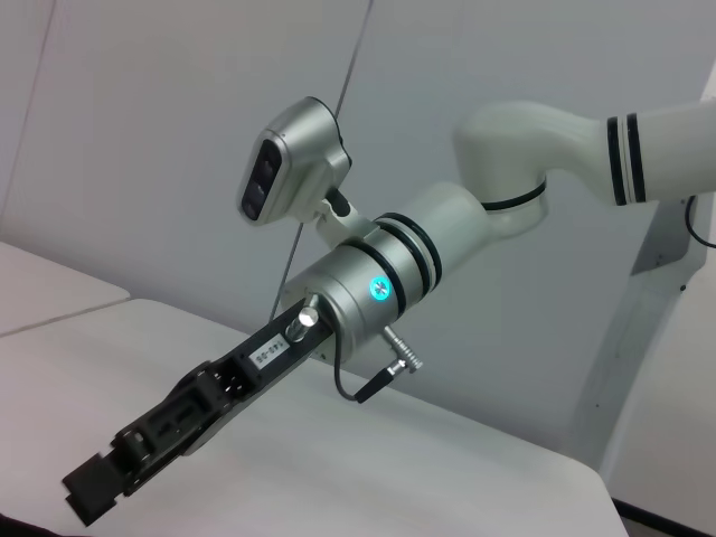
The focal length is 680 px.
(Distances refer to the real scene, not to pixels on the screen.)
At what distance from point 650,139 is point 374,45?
0.397 metres

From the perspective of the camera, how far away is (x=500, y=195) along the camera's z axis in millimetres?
500

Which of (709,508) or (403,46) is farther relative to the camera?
(709,508)

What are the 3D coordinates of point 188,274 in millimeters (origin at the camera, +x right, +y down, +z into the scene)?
(-202, 3, 851)

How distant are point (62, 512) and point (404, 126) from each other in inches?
21.45

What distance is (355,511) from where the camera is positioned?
494 millimetres

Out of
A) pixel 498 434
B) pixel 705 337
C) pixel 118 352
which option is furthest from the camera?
pixel 705 337

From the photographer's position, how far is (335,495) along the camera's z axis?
1.664 feet

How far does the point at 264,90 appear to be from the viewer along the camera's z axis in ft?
2.627

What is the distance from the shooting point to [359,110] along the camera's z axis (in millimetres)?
787

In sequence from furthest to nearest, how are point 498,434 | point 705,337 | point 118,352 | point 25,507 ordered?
point 705,337, point 498,434, point 118,352, point 25,507

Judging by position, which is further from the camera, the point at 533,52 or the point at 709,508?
the point at 709,508

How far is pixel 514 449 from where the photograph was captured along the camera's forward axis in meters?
0.733

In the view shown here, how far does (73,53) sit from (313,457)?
1.892ft

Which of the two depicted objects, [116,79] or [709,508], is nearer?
[116,79]

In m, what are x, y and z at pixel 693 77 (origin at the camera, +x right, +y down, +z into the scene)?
(0.362, -0.206, 0.727)

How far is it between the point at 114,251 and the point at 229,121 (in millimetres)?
221

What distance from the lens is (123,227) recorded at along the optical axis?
0.852 m

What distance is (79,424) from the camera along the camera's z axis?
0.488 meters

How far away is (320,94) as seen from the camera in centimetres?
79.2

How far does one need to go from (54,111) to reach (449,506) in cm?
65.2

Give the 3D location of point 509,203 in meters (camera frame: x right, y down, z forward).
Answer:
(0.117, -0.051, 0.501)

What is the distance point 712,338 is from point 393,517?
182.7cm
